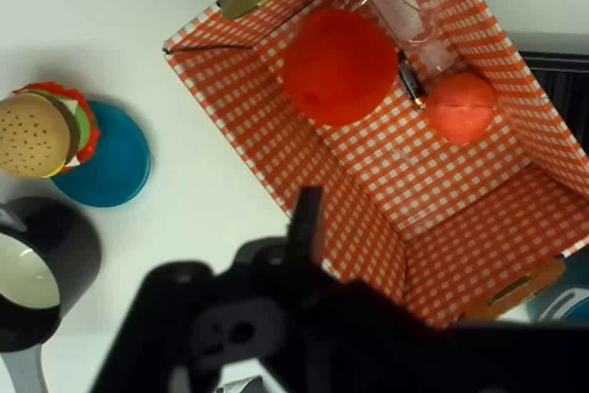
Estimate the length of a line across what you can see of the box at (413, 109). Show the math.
Actual span ~ 17.9 cm
Edge pixels: (281, 205), (508, 41)
Span in pixels = sqrt((508 - 281)**2 + (205 - 41)**2) = 280 px
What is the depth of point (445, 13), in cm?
37.1
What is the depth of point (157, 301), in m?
0.10
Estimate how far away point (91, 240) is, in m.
0.49
